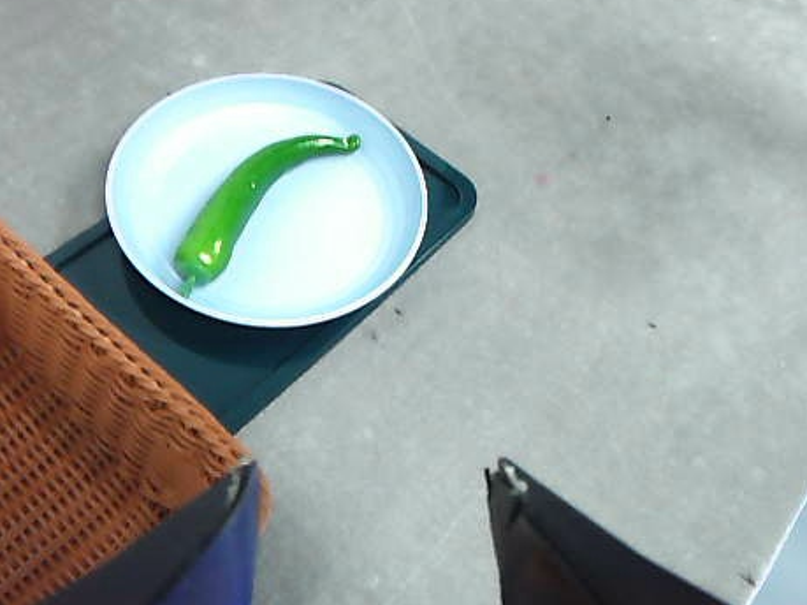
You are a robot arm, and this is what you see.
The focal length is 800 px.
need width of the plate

Around 20.3 cm

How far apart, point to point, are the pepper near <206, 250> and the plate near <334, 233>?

Around 8.9 cm

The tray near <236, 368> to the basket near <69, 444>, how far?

Around 9.9 cm

